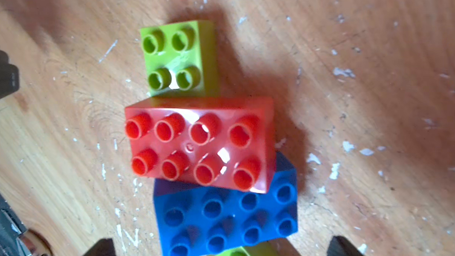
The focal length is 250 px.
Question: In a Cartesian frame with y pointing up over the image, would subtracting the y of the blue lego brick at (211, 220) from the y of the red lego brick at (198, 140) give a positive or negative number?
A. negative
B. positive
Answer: B

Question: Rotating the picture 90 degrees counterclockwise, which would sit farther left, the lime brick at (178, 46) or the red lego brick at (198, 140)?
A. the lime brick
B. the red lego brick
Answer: A

